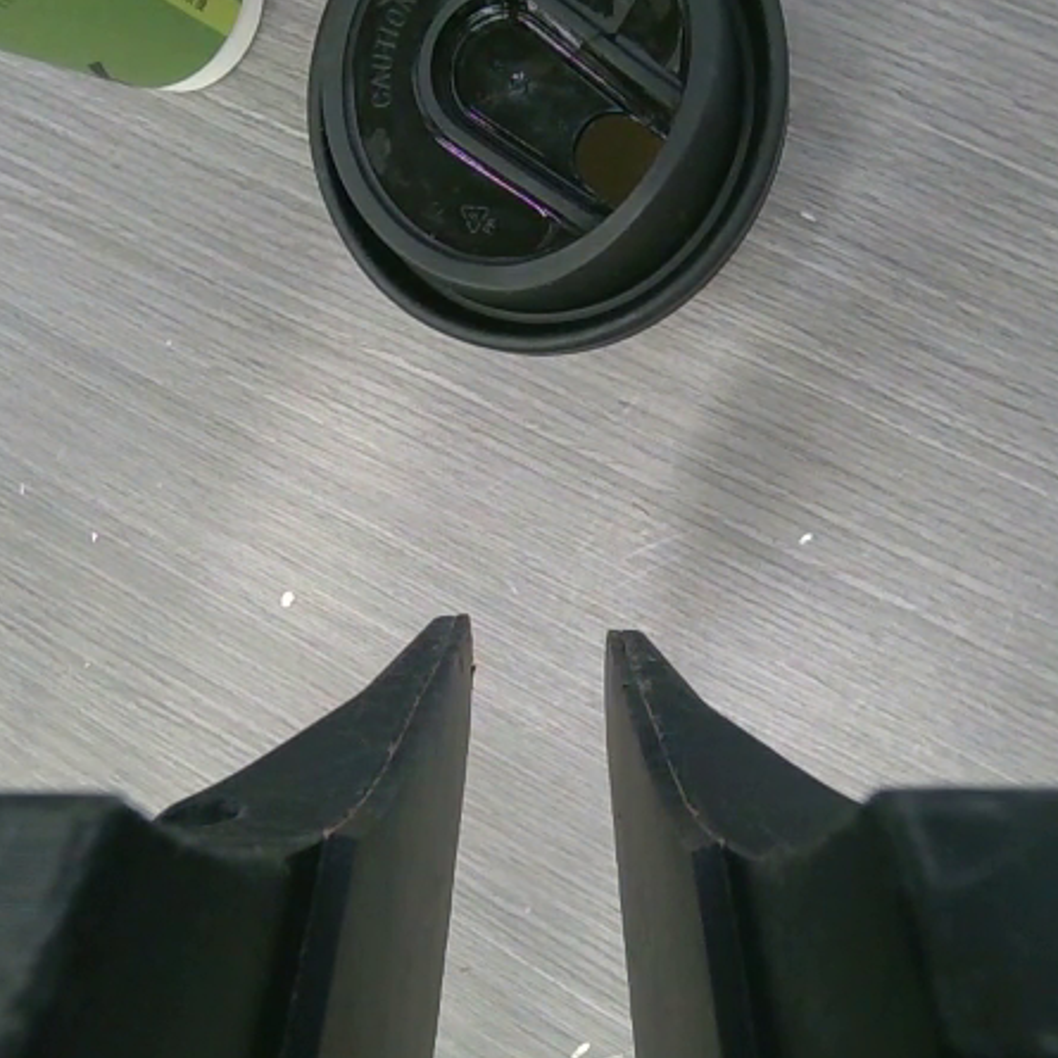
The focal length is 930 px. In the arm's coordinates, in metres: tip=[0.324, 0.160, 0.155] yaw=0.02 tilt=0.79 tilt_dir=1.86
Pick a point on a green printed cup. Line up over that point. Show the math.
Green printed cup: pixel (162, 27)
Going straight down, the gripper lands at: (659, 542)
Error right in the image ≈ -0.133 m
Error up in the image ≈ 0.144 m
Image right, in the arm's axes = (cos(yaw), sin(yaw)) = (cos(0.02), sin(0.02)) = (1.000, 0.020)
Image up, in the arm's axes = (-sin(yaw), cos(yaw)) = (-0.020, 1.000)
Move = error right * image right + error up * image up = -0.133 * (1.000, 0.020) + 0.144 * (-0.020, 1.000) = (-0.136, 0.141) m
Goal = tip + move = (0.324, 0.160) + (-0.136, 0.141) = (0.188, 0.301) m
Length of the move = sqrt((-0.136)^2 + 0.141^2) = 0.196 m
Lined up already (within 0.02 m)? 0.196 >= 0.02, so no
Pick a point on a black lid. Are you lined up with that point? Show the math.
Black lid: pixel (550, 143)
Going straight down, the gripper lands at: (659, 542)
Error right in the image ≈ -0.003 m
Error up in the image ≈ 0.084 m
Image right, in the arm's axes = (cos(yaw), sin(yaw)) = (cos(0.02), sin(0.02)) = (1.000, 0.020)
Image up, in the arm's axes = (-sin(yaw), cos(yaw)) = (-0.020, 1.000)
Move = error right * image right + error up * image up = -0.003 * (1.000, 0.020) + 0.084 * (-0.020, 1.000) = (-0.005, 0.084) m
Goal = tip + move = (0.324, 0.160) + (-0.005, 0.084) = (0.319, 0.244) m
Length of the move = sqrt((-0.005)^2 + 0.084^2) = 0.084 m
Lined up (within 0.02 m)? 0.084 >= 0.02, so no
